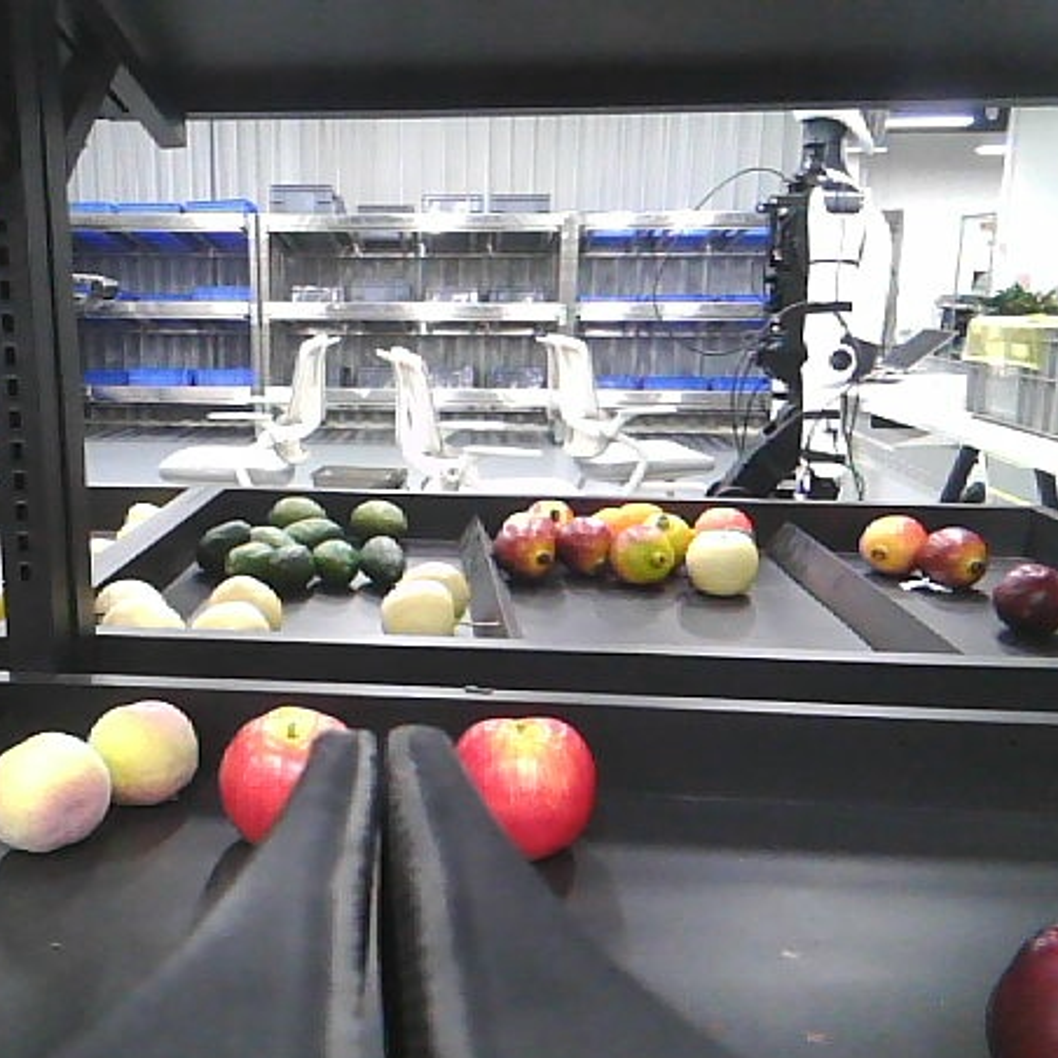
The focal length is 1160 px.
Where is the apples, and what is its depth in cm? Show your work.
Location: (530, 780)
Edge pixels: (503, 720), (574, 838)
Span in pixels = sqrt((574 - 503)^2 + (838 - 720)^2) = 138 px
Real span ≈ 8.7 cm
Depth = focal length * real span / span in pixels = 1160 * 8.7 / 138 = 73.1 cm
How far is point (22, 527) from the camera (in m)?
0.907
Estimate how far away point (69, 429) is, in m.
0.934
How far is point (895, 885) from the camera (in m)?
0.731
